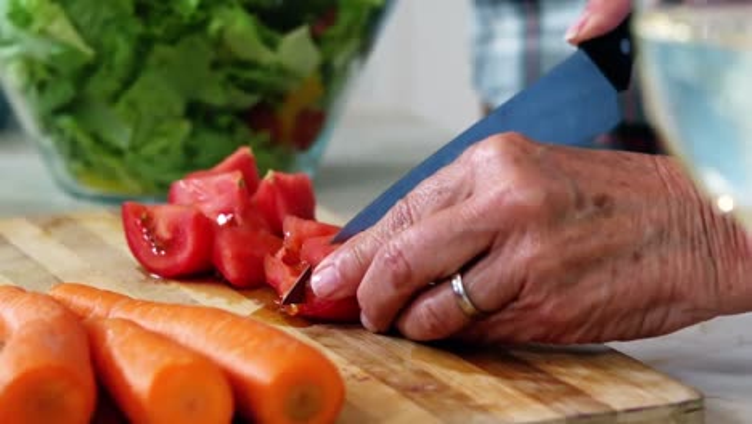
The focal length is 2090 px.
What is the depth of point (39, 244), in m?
1.037
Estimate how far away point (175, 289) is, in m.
0.962
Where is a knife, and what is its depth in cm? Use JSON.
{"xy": [529, 116], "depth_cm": 93.6}
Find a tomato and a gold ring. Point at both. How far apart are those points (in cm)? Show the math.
Tomato: pixel (310, 301), depth ≈ 89.8 cm
Gold ring: pixel (465, 297), depth ≈ 85.5 cm
Offset in the image plane ≈ 6.4 cm
Depth offset = 89.8 - 85.5 = 4.3 cm
Total distance = √(offset in the image plane² + depth offset²) = √(6.4² + 4.3²) = 7.7 cm
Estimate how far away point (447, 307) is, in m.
0.858
